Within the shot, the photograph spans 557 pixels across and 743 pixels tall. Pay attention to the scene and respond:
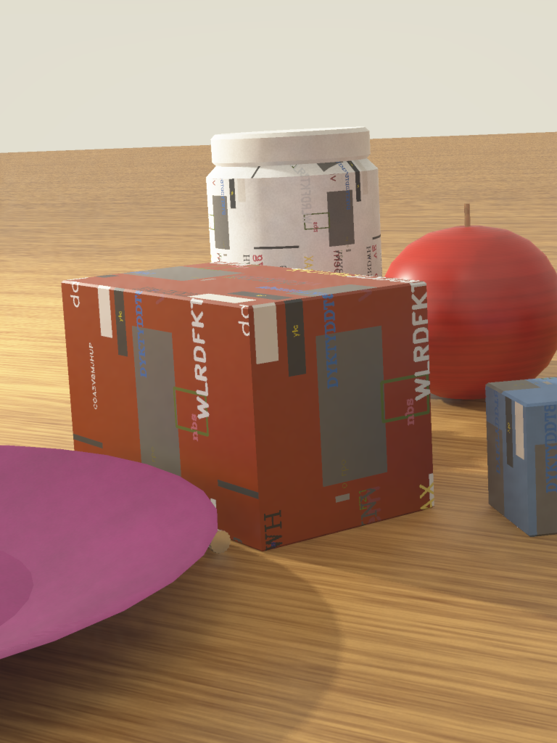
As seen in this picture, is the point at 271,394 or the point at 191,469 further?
the point at 191,469

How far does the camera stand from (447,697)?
33.6 cm

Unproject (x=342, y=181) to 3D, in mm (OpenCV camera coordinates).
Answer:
(30, -88, 683)

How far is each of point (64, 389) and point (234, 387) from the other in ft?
1.01

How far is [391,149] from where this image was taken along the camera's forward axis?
418.0 centimetres

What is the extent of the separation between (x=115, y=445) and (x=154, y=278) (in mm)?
61

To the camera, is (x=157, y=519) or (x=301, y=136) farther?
(x=301, y=136)

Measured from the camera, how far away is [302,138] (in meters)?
0.68

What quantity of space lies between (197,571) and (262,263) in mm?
272

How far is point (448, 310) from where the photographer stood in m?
0.62

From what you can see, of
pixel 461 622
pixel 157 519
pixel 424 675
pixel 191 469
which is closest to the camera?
pixel 424 675

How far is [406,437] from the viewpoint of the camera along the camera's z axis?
0.48m

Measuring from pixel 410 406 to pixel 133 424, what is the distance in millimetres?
97

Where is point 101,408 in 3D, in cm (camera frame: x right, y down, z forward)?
(-6.3, 1.3, 52.6)

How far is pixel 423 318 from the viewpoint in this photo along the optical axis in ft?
1.57

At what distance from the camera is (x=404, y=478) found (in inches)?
18.99

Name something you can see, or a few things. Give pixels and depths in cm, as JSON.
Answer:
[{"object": "box", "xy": [260, 390], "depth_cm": 44.5}]

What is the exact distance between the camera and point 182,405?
479mm
